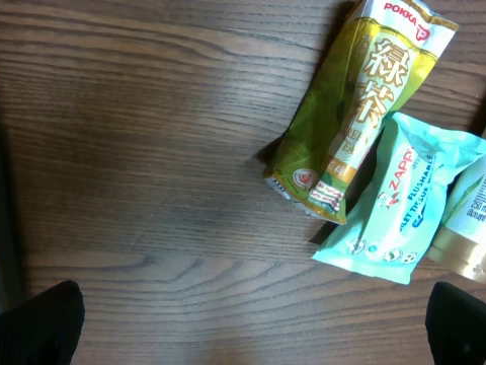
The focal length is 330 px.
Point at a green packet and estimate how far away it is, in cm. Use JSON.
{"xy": [377, 246], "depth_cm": 22.7}
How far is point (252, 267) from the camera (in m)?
0.257
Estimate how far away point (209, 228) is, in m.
0.244
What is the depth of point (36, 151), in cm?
21.7
